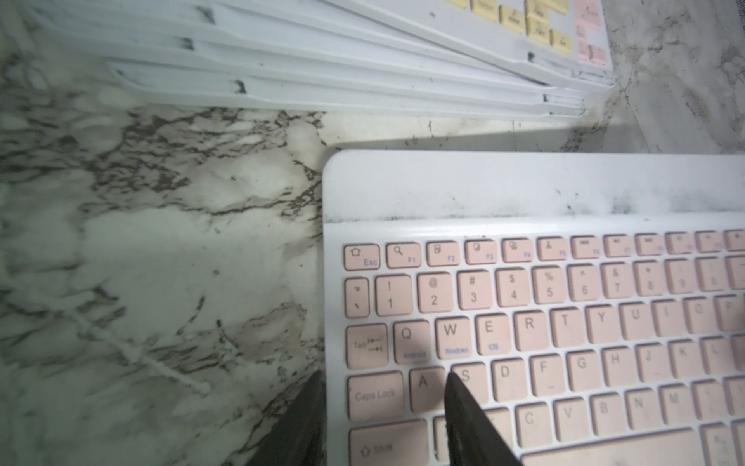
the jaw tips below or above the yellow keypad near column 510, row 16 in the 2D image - below
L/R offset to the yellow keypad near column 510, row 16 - right: 5.7 centimetres
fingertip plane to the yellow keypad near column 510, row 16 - 8.1 centimetres
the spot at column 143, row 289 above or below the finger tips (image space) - above
